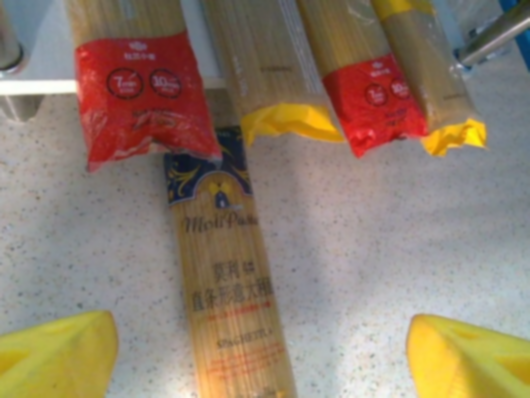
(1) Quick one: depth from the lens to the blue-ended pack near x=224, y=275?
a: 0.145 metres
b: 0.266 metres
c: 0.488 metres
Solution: b
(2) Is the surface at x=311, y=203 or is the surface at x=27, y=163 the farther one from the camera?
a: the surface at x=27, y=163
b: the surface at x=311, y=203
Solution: b
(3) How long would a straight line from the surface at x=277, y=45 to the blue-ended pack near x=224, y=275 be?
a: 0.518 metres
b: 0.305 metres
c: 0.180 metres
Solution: c
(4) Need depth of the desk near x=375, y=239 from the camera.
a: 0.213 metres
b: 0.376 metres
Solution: b
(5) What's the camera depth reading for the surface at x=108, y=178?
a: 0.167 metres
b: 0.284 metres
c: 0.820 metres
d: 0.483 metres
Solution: b
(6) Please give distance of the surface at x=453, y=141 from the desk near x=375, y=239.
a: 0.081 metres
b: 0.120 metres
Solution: b
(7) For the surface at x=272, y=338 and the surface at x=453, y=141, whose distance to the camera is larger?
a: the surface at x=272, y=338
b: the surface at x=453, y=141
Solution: b
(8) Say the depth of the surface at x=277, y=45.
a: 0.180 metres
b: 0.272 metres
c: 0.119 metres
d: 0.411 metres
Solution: b
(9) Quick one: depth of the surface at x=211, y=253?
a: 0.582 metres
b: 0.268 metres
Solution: b
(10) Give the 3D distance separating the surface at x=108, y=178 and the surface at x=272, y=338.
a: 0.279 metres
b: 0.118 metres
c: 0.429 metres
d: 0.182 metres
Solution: d
